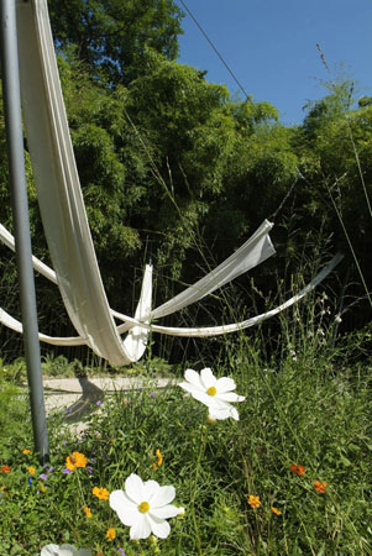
is the white cosmos flower located at (145, 507) over 0.1 metres wide
Answer yes or no. No
How long is it, the flower petal located at (124, 507), in m? 0.038 metres
depth from camera for the flower petal located at (124, 507)
Answer in m. 0.618 metres
Next, the distance between the flower petal located at (124, 507) and the white cosmos flower located at (145, 507). Answer in m. 0.021 metres
